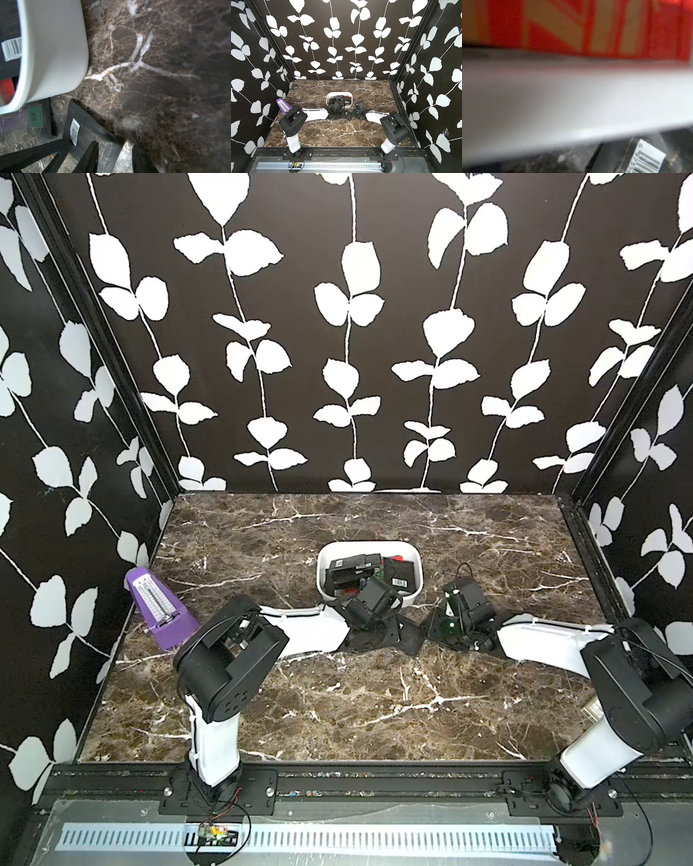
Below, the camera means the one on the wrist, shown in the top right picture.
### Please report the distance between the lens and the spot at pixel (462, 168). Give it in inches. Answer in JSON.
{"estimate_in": 2.9}

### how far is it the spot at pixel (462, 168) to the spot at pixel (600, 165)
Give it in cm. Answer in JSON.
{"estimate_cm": 4.9}

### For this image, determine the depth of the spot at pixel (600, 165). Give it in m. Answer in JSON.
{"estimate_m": 0.092}

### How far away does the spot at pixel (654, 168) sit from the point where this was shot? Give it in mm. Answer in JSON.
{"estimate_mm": 99}

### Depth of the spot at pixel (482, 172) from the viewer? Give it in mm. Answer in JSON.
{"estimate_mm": 76}

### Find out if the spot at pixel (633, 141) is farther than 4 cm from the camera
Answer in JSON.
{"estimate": true}

